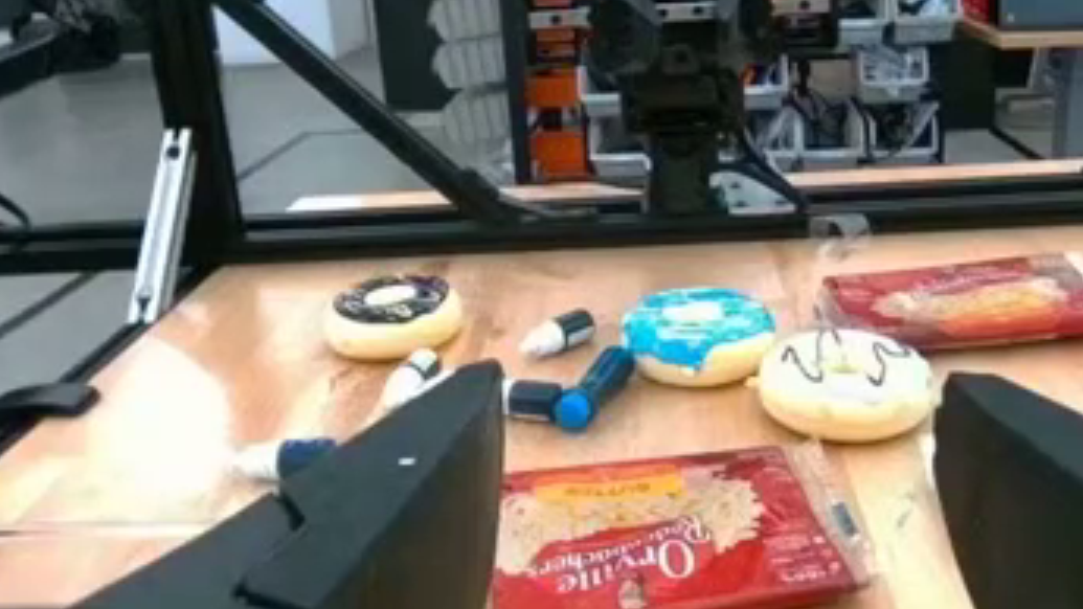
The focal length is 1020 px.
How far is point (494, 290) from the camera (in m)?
0.698
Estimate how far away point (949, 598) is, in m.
0.369
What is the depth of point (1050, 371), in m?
0.534
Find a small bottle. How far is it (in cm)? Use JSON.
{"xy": [566, 331], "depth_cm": 59.1}
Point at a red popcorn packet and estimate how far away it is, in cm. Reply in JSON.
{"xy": [1012, 299], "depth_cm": 60.2}
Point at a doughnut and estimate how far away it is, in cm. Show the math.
Position in the image: (698, 331)
Opposite edges: (626, 337), (773, 337)
Apparent size = 773 - 626 = 147 px
Real size ≈ 7.9 cm
Distance from the camera = focal length * real size / apparent size = 1020 * 7.9 / 147 = 54.8 cm
